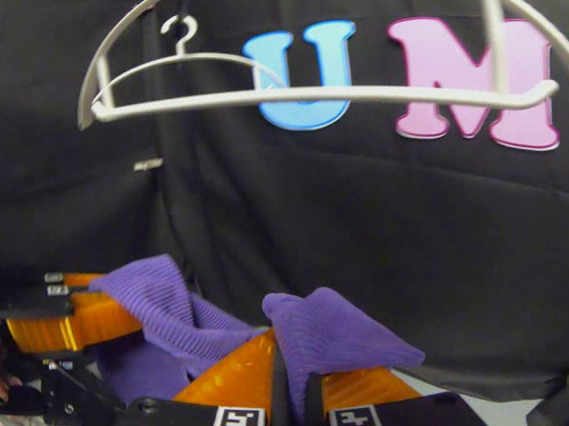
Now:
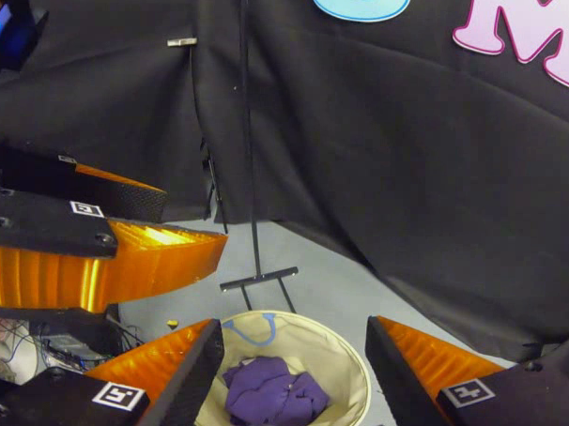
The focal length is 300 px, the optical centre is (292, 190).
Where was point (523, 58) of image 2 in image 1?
[468, 133]
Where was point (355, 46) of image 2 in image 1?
[308, 156]
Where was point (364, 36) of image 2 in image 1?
[315, 143]
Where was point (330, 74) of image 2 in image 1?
[290, 187]
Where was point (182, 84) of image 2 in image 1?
[156, 208]
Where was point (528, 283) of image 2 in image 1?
[531, 337]
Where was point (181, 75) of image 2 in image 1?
[153, 199]
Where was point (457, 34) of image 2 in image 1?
[400, 124]
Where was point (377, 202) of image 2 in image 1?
[362, 299]
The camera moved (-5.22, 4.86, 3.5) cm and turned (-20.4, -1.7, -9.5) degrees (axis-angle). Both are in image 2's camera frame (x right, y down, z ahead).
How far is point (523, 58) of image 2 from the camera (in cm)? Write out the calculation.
In image 1: (468, 133)
Lens distortion: too large to triangulate
Depth ≈ 37.0 cm
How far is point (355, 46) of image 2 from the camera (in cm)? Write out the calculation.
In image 1: (308, 156)
Lens distortion: too large to triangulate
Depth ≈ 59.1 cm
